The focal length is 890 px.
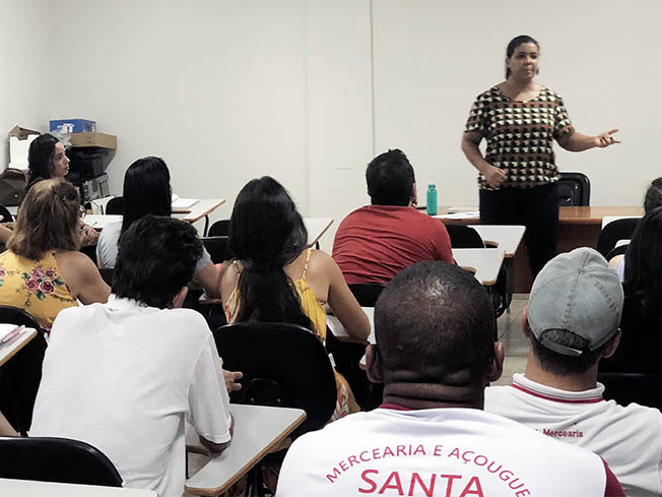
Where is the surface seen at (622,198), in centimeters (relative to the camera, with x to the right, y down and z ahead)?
(236, -40, 718)

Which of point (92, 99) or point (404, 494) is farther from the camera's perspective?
point (92, 99)

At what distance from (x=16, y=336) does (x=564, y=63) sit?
5.46 metres

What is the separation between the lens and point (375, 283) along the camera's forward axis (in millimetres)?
3447

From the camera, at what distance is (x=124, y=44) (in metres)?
8.03

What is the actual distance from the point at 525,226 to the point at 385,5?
3.16 meters

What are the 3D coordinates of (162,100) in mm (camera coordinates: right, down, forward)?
(-1521, -1342, 8011)

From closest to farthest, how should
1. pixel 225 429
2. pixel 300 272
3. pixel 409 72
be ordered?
pixel 225 429 < pixel 300 272 < pixel 409 72

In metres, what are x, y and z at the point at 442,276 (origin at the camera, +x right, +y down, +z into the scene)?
(0.17, 0.04, 1.38)

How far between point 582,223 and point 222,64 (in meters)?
3.71

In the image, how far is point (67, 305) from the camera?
10.9 ft

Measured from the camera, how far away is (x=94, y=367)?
2.09 meters

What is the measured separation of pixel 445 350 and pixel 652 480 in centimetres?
56

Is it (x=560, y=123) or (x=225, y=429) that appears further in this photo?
(x=560, y=123)

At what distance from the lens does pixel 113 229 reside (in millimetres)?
4117

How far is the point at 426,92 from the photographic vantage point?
7.48 m

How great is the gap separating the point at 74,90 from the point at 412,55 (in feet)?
10.3

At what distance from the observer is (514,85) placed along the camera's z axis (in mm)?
4934

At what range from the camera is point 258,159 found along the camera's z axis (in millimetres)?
7917

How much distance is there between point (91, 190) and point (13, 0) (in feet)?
5.64

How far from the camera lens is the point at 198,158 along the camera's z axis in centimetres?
803

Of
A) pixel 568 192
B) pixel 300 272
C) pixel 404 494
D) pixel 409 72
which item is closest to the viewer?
pixel 404 494

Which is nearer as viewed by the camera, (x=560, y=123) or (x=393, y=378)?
(x=393, y=378)
